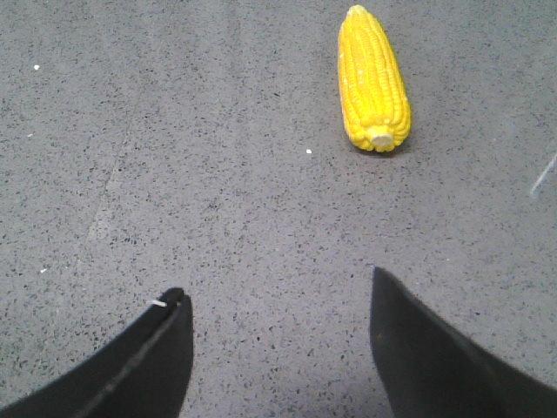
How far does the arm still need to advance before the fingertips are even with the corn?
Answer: Approx. 25.4 cm.
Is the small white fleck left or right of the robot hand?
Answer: Right!
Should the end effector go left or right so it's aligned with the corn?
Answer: My answer: right.
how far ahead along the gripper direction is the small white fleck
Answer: Approx. 24.8 cm.
